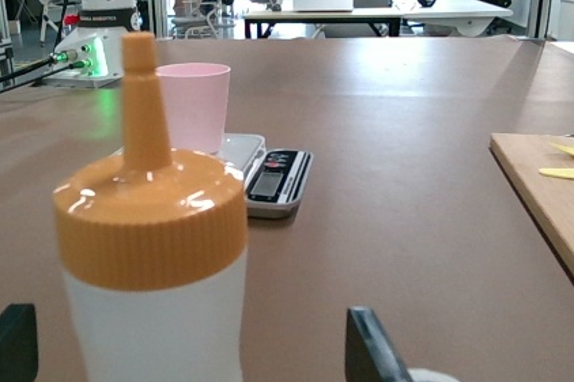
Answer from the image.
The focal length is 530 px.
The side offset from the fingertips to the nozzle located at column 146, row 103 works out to 1.2 cm to the left.
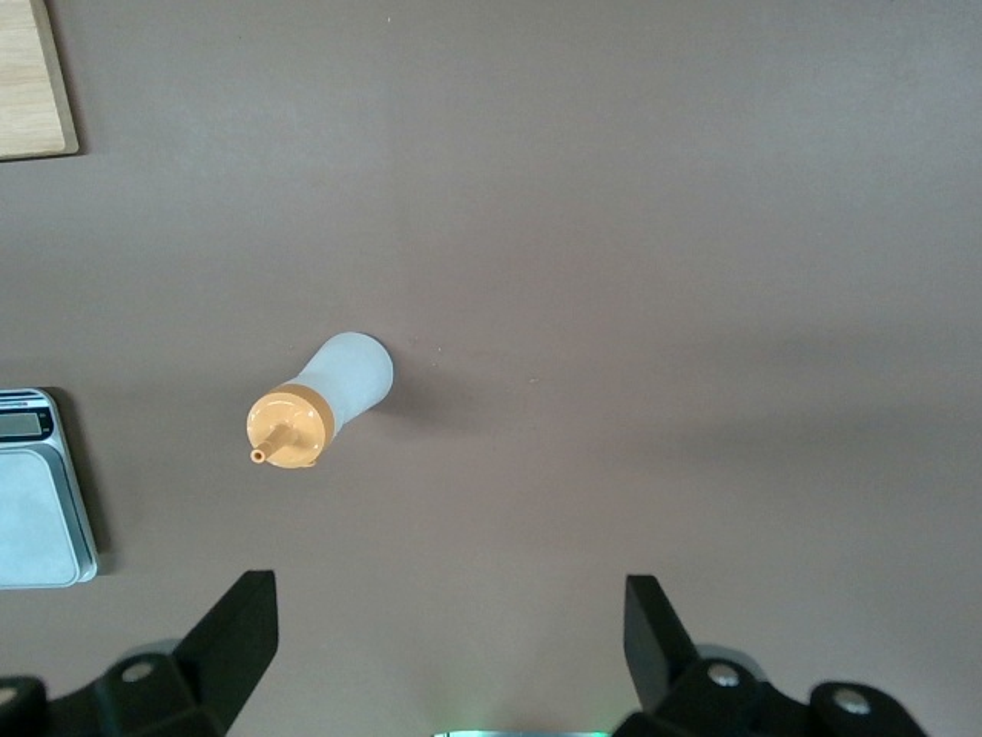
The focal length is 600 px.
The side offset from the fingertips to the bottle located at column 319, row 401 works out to 10.2 cm to the left.
